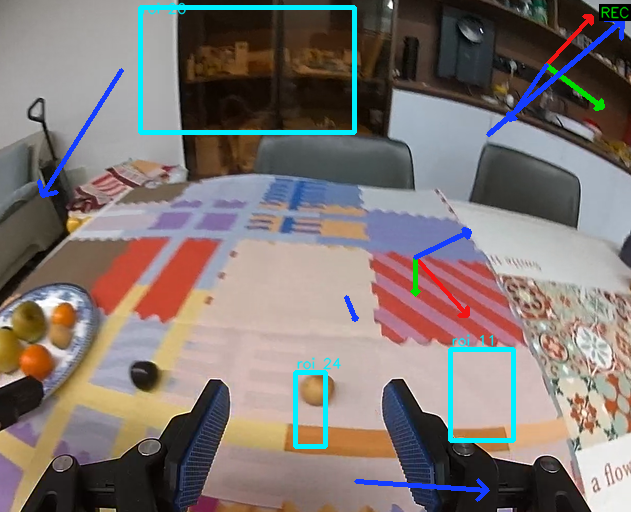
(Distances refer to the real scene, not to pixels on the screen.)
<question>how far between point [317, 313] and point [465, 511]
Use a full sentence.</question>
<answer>The real-world distance between point [317, 313] and point [465, 511] is approximately 29.1 cm.</answer>
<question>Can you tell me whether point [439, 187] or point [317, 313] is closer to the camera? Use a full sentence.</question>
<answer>Of point [439, 187] and point [317, 313], the shallower in depth is point [317, 313].</answer>
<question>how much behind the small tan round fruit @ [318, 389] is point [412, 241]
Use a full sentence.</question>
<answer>Seen from the camera, point [412, 241] lies further off than the small tan round fruit @ [318, 389] by about 25.4 cm.</answer>
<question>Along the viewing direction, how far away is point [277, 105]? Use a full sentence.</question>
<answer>The picture puts point [277, 105] at a depth of 115.5 cm.</answer>
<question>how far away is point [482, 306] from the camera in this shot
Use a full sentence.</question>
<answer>Point [482, 306] sits 35.7 cm from the camera.</answer>
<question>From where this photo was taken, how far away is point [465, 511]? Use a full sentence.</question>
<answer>Judging by eye, point [465, 511] is 4.5 cm from the camera.</answer>
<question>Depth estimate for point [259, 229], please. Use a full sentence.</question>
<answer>The camera is separated from point [259, 229] by 48.9 cm.</answer>
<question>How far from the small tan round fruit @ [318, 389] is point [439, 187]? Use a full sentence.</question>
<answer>In the real scene, point [439, 187] and the small tan round fruit @ [318, 389] are separated by 110.4 cm, point to point.</answer>
